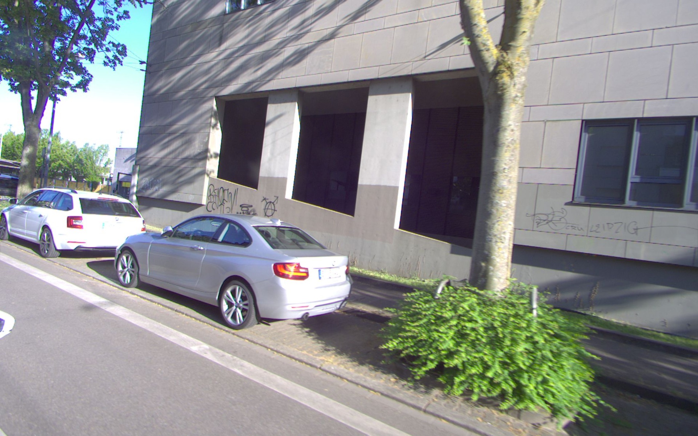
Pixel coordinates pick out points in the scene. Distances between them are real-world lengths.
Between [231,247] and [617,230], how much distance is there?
7102 mm

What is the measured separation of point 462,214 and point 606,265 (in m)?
8.17

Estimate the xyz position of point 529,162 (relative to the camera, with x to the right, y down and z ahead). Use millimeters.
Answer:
(3877, -1362, 7790)

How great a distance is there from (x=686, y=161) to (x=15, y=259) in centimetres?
1306

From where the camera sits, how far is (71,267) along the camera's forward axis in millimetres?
6999

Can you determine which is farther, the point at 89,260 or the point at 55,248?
the point at 89,260

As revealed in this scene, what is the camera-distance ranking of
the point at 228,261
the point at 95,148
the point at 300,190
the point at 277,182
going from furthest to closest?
the point at 95,148, the point at 300,190, the point at 277,182, the point at 228,261

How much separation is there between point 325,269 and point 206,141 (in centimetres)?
1067

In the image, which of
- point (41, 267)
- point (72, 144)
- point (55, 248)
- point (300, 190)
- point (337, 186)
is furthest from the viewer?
point (72, 144)

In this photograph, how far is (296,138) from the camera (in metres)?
11.6

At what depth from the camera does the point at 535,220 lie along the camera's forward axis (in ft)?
25.1

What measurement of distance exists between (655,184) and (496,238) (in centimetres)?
496

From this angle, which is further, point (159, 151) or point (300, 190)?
point (300, 190)

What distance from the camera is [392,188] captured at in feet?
31.4

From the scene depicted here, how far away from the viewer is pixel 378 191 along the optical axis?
9.78 m

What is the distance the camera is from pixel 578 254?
290 inches

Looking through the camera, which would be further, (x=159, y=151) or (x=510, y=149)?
(x=159, y=151)

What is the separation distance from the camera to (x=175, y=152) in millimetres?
14344

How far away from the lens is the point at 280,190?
11610mm

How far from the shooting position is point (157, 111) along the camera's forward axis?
15190 millimetres

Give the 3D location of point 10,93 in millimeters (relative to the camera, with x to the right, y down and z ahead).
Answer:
(-12236, -4652, 12906)

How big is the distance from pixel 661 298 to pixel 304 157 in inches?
642

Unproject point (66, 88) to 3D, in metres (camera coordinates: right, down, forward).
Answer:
(-8.60, -4.05, 10.87)
